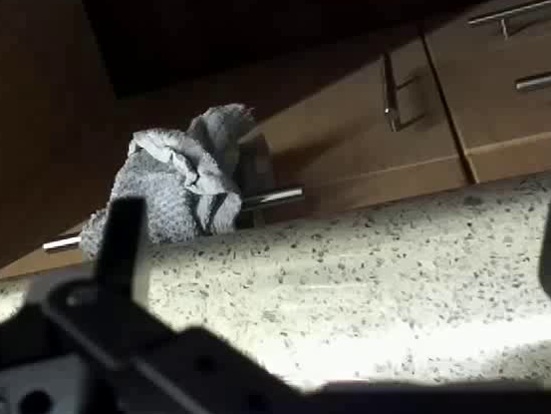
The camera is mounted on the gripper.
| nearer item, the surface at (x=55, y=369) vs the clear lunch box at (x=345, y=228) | no clear lunch box visible |
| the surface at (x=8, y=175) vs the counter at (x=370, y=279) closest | counter at (x=370, y=279) |
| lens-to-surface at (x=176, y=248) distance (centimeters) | 45.2 |
